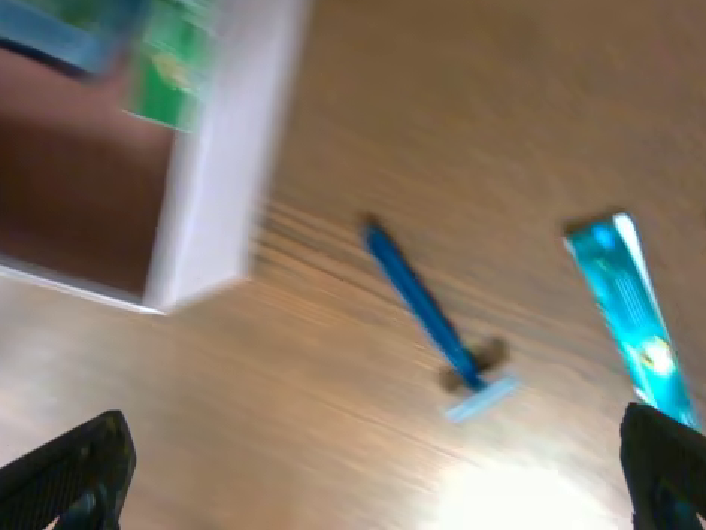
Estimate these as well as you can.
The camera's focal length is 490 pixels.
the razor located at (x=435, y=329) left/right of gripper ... right
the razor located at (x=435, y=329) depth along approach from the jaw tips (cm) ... 16
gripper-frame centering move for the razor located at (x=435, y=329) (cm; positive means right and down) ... (4, 8)
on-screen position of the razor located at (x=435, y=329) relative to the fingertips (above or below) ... above
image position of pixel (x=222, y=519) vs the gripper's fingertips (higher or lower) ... lower
